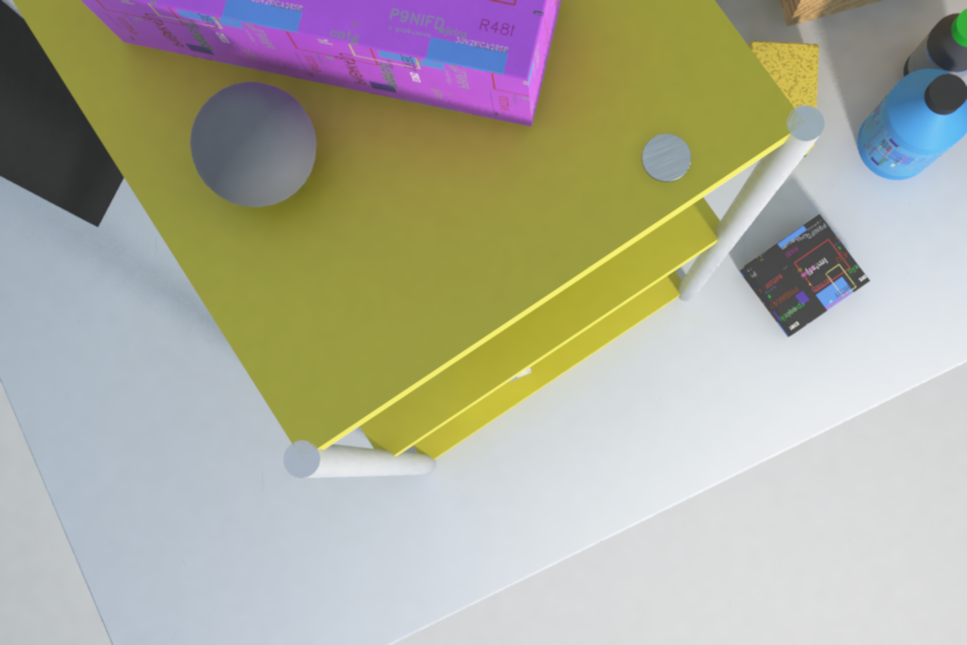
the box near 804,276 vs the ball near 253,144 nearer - The ball
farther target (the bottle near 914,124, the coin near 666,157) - The bottle
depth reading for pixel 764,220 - 106.6 cm
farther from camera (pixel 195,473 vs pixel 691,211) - Pixel 195,473
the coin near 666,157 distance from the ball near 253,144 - 19.1 cm
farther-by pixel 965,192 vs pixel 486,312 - 51.2 cm
